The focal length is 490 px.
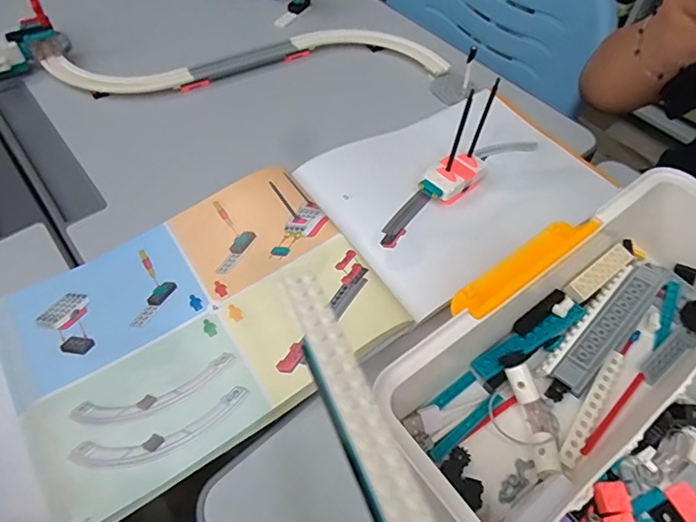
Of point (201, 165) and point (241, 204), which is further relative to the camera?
point (201, 165)

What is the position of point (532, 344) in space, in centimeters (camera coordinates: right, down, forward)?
(13.0, 5.8, 34.1)

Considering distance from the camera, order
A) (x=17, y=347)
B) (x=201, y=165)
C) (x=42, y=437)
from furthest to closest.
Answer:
(x=201, y=165)
(x=17, y=347)
(x=42, y=437)

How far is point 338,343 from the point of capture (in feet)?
0.670

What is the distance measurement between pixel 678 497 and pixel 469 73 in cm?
41.2

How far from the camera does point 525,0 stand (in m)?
0.695

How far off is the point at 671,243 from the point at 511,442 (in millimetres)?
212

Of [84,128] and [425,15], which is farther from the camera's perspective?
[425,15]

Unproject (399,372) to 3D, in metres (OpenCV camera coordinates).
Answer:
(0.028, 0.061, 0.269)

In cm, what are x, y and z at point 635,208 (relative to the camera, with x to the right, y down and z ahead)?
(22.9, -4.2, 38.4)

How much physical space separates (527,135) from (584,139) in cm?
6.3

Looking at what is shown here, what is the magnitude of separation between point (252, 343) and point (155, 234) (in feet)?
0.430

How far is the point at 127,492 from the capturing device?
0.295 metres

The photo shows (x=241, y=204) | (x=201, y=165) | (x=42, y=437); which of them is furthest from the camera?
(x=201, y=165)

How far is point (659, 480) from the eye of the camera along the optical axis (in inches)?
11.91

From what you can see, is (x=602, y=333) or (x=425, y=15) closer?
(x=602, y=333)

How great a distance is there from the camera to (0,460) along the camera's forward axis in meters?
0.301

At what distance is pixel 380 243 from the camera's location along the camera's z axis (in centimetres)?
40.4

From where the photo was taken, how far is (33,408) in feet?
1.048

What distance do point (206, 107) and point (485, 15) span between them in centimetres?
46.3

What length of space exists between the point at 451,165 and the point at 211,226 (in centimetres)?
21.2

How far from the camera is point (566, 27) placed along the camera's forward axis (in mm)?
648

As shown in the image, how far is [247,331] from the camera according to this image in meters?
0.355
